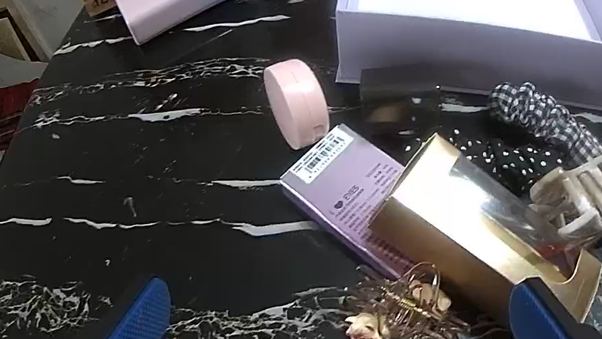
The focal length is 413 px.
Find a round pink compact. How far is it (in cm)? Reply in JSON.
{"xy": [293, 101], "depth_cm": 21.7}
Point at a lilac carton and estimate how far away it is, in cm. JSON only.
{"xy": [338, 188], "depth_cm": 21.6}
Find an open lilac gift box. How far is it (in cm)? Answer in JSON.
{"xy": [485, 0], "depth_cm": 32.3}
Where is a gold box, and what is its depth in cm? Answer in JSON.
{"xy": [472, 220], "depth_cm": 15.4}
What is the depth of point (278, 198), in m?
0.233
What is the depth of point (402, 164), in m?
0.235
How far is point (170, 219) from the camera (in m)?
0.229
